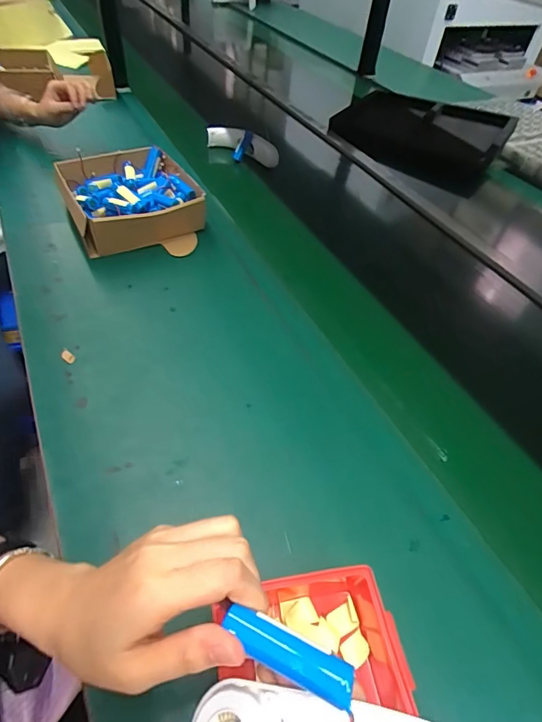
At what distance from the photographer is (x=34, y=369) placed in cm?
52.6

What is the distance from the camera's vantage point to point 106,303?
65.1 centimetres

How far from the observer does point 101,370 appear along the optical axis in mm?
542

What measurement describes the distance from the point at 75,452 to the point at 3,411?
397mm

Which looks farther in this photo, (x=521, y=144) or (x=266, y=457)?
(x=521, y=144)

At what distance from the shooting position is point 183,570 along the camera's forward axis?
0.215 metres

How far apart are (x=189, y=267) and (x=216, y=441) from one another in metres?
0.361

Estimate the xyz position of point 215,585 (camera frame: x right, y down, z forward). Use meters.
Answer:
(-0.028, 0.113, 0.207)

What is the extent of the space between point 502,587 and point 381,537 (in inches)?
4.47

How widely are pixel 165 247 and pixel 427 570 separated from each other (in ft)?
2.095

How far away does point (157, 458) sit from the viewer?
45.9 centimetres

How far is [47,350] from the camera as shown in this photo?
55.4cm

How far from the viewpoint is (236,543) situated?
227 mm

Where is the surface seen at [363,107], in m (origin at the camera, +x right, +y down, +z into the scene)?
(0.325, -0.890, 1.446)

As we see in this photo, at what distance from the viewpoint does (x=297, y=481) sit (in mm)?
460

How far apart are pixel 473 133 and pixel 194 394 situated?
1.392 meters

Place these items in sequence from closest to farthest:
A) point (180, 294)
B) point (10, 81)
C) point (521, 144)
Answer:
point (180, 294), point (521, 144), point (10, 81)

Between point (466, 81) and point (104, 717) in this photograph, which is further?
point (466, 81)

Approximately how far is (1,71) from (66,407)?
1.327 meters

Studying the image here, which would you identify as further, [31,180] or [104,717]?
[31,180]

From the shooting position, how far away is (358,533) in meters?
0.425

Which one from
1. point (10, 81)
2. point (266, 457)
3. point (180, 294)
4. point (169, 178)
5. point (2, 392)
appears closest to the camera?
point (266, 457)

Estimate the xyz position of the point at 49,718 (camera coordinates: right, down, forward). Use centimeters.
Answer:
(-19.6, 31.7, 36.5)
